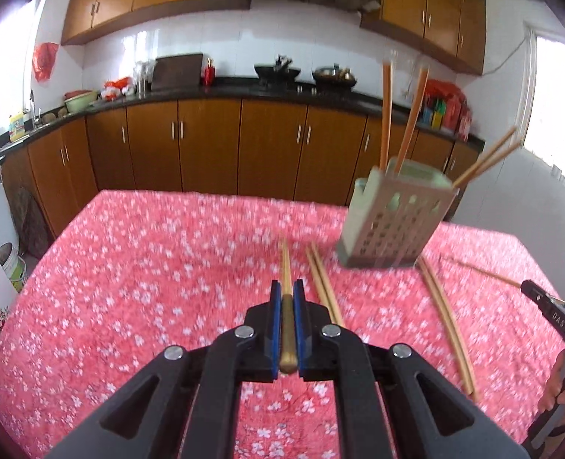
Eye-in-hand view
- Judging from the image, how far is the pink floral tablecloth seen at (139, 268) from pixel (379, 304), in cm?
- 29.4 centimetres
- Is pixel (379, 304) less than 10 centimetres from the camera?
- no
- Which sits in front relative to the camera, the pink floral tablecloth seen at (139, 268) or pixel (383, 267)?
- the pink floral tablecloth seen at (139, 268)
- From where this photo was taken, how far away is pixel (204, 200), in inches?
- 14.7 inches
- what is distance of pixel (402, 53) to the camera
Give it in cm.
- 127.5 centimetres
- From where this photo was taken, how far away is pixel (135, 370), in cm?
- 14.3 centimetres
